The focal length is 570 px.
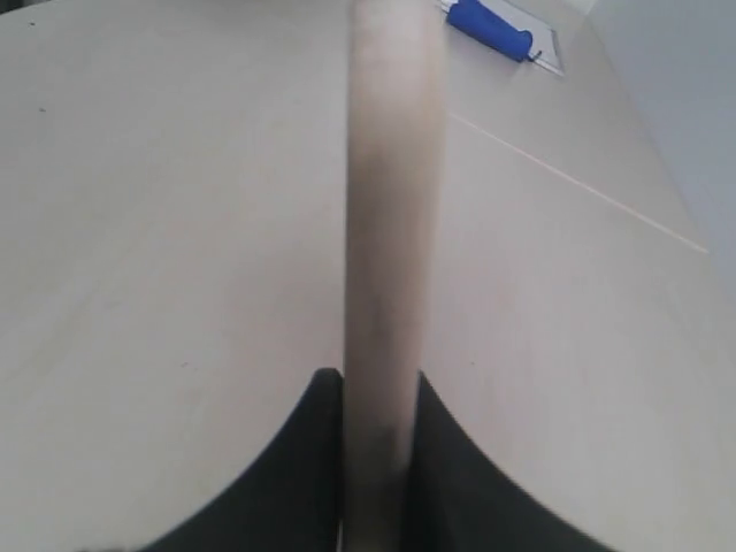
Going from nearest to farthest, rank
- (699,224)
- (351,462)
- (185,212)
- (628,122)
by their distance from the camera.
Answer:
1. (351,462)
2. (185,212)
3. (699,224)
4. (628,122)

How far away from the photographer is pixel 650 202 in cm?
71.1

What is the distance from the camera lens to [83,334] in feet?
0.86

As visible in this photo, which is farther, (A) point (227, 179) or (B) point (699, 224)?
(B) point (699, 224)

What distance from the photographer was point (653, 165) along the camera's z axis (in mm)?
834

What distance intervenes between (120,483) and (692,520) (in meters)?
0.32

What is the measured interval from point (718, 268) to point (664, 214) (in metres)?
0.09

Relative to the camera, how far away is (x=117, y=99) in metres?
0.40

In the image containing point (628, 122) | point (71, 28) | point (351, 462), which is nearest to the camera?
point (351, 462)

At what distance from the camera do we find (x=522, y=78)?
87.9cm

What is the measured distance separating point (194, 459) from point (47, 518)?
0.06 metres

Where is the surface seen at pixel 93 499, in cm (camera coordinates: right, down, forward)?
(-10.2, 9.2, 21.5)

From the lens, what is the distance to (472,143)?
61.9cm

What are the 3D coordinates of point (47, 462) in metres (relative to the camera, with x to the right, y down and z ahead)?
(-0.121, 0.079, 0.217)

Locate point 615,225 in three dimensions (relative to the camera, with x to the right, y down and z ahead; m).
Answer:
(0.269, -0.031, 0.616)

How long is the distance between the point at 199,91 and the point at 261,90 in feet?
0.21

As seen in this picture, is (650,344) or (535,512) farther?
(650,344)

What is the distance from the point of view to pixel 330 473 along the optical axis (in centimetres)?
8.8

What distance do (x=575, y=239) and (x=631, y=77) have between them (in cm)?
73.9

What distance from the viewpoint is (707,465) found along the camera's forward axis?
0.39 m

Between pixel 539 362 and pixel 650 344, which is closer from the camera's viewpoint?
pixel 539 362

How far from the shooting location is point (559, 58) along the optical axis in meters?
1.09

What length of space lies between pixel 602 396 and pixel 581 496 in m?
0.09
